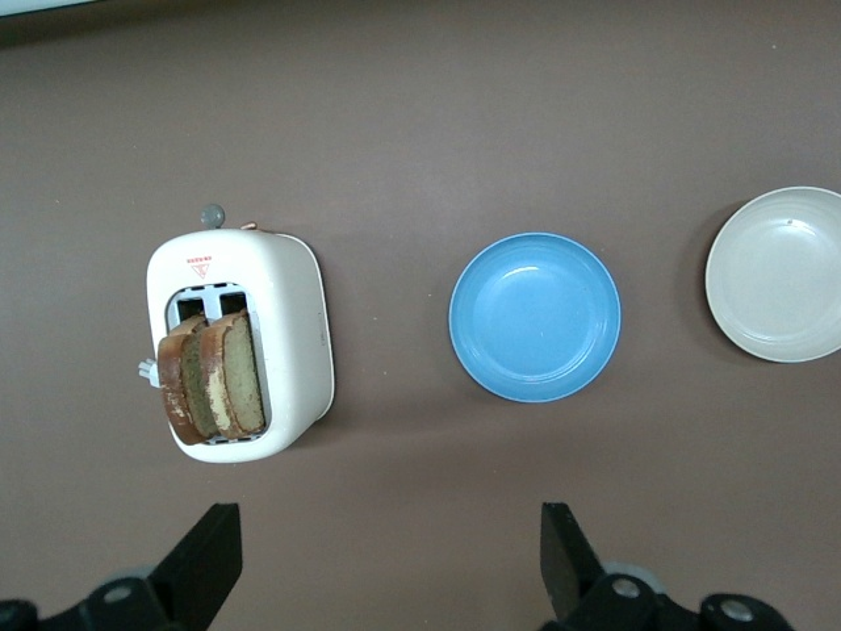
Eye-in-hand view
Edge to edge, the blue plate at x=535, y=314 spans 19.7 cm.
